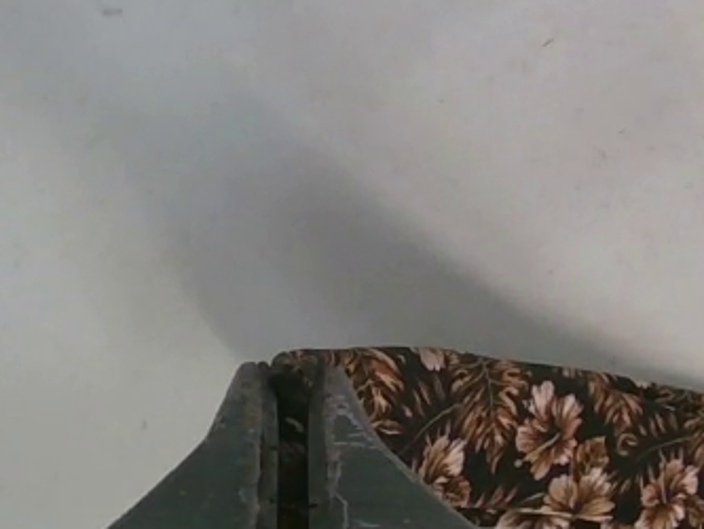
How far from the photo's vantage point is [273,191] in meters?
0.197

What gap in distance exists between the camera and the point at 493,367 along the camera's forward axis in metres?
0.216

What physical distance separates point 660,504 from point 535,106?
113mm

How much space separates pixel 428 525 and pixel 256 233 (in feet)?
0.397

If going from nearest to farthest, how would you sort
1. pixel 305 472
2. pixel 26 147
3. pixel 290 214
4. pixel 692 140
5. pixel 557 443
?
1. pixel 305 472
2. pixel 26 147
3. pixel 290 214
4. pixel 557 443
5. pixel 692 140

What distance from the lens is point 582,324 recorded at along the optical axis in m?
0.243

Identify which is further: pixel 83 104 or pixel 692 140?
pixel 692 140

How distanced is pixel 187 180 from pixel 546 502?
119mm

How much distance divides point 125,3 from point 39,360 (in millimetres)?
73

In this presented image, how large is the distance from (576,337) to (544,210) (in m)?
0.037

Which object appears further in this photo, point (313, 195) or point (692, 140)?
point (692, 140)

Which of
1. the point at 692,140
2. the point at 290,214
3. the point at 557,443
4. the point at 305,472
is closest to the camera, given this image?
the point at 305,472

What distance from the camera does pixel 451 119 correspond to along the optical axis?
214mm

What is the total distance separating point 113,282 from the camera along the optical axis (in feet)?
0.602

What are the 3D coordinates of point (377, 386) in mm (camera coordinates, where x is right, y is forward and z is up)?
(5, 195, -26)

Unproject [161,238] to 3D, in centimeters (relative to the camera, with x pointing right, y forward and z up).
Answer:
(-4.0, 18.7, 0.5)

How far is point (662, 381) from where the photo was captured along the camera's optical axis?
26.0cm

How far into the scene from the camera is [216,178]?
19.0 cm

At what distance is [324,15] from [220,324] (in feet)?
0.229

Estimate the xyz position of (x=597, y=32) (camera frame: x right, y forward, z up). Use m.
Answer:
(0.061, 0.230, 0.058)

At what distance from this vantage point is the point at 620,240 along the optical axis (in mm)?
245

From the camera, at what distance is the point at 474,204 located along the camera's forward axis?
221mm

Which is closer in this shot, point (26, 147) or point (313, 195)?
point (26, 147)
